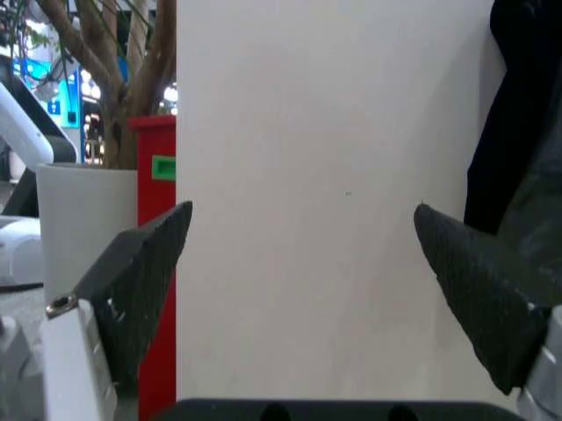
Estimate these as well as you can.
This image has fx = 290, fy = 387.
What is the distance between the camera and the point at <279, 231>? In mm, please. 438 mm
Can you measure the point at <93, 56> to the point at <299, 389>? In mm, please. 813 mm
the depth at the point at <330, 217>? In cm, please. 42 cm
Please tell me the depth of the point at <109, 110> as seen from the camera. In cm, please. 81 cm
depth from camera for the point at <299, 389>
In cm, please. 46 cm
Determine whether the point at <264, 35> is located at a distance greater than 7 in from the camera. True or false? true
